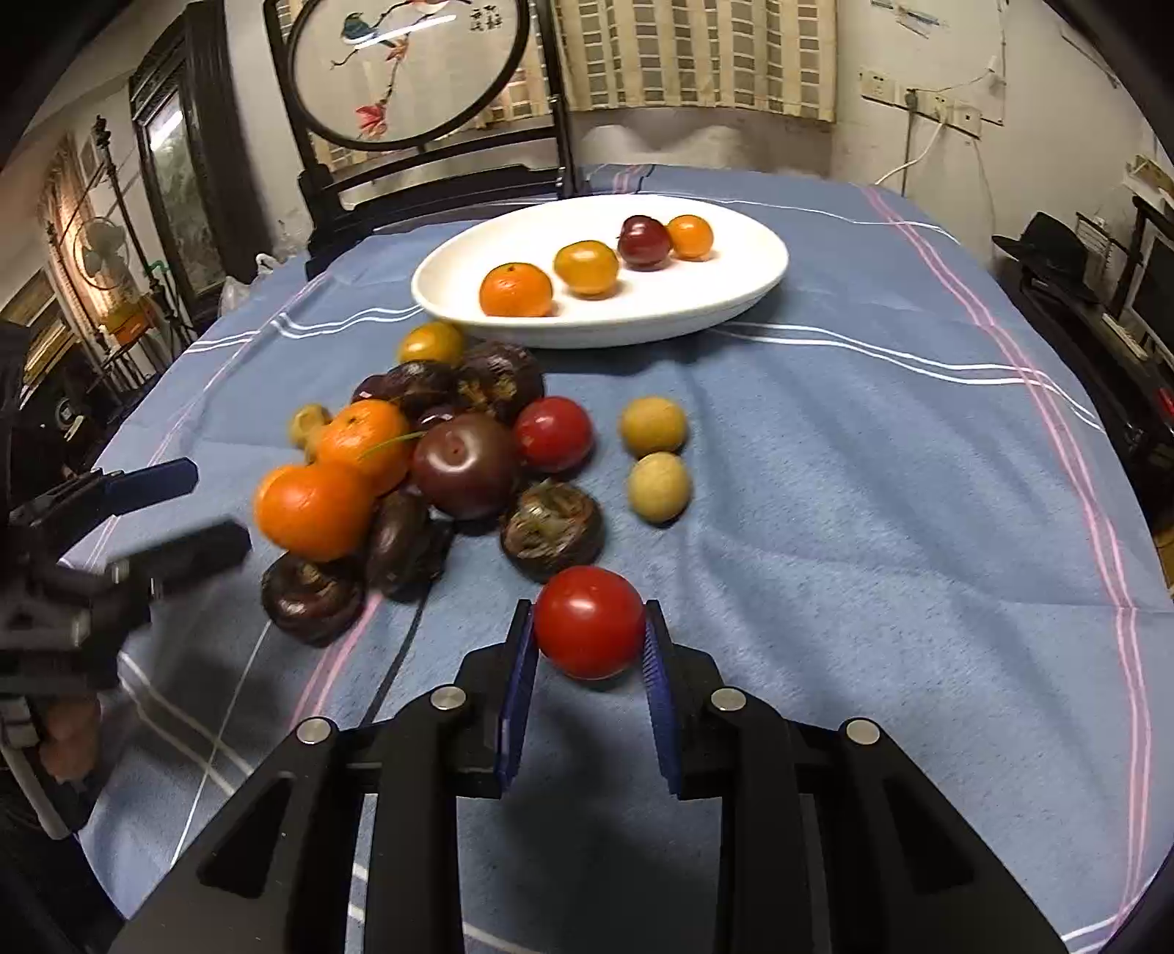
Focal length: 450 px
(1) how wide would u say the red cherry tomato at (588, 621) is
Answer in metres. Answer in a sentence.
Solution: The estimated width of the red cherry tomato at (588, 621) is 0.027 metres.
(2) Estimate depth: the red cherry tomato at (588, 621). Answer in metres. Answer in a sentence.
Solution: The camera is separated from the red cherry tomato at (588, 621) by 0.104 metres.
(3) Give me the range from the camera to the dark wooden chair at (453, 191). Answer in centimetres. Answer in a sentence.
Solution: From the lens, the dark wooden chair at (453, 191) is about 42.7 centimetres away.
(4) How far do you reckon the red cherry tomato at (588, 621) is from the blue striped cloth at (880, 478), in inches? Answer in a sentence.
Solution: The Euclidean distance from the red cherry tomato at (588, 621) to the blue striped cloth at (880, 478) measures 5.5 inches.
